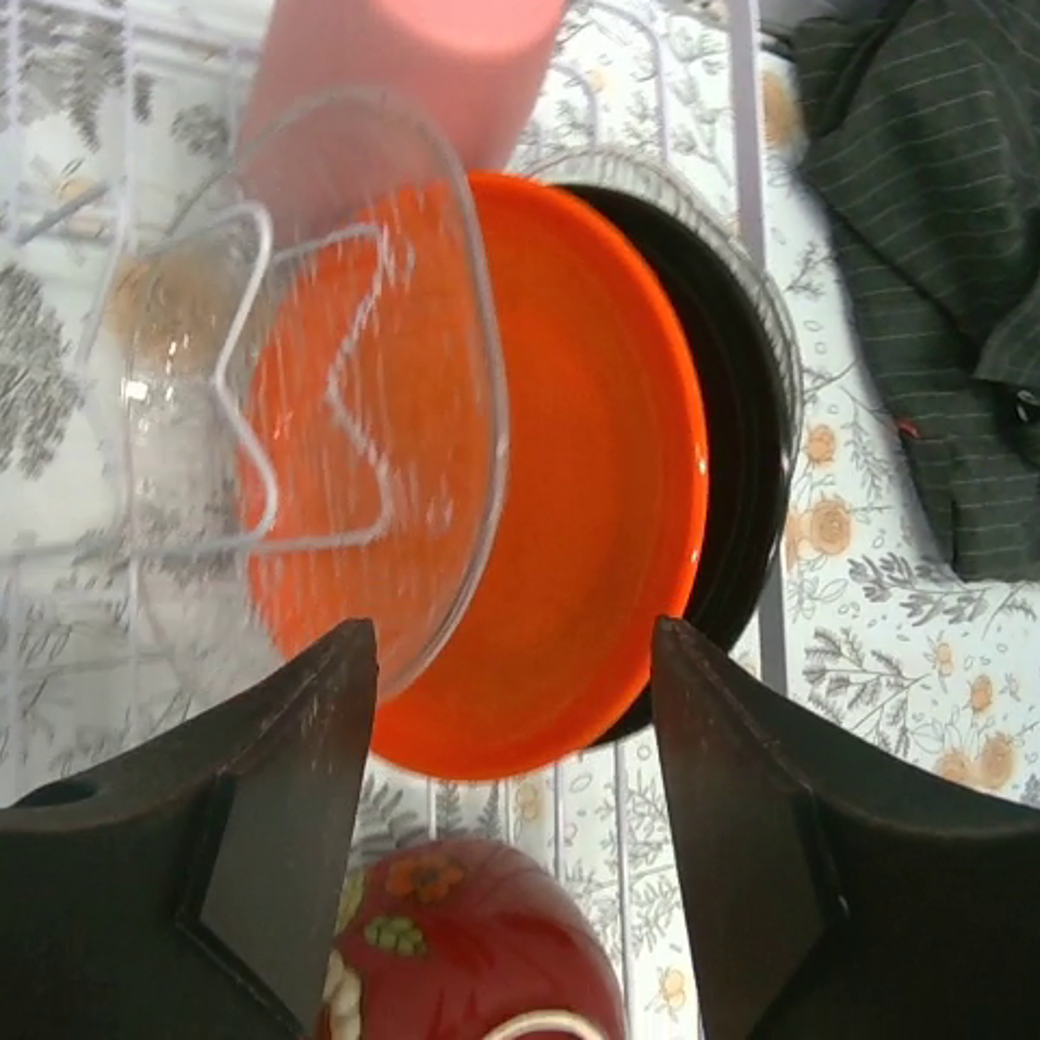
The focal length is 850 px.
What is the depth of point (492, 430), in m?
0.193
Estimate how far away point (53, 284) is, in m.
0.255
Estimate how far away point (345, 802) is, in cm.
12.0
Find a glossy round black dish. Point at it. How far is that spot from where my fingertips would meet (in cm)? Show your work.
Where the fingertips would meet: pixel (512, 639), depth ≈ 14.9 cm
Glossy round black dish: pixel (729, 341), depth ≈ 18.8 cm
Forward = object depth − fingertip depth = 18.8 − 14.9 = 3.9 cm
Right of the fingertips ≈ 4.7 cm
Down from the fingertips ≈ -6.1 cm
Straight-line distance = √(forward² + right² + down²) = √(3.9² + 4.7² + (-6.1)²) = 8.6 cm
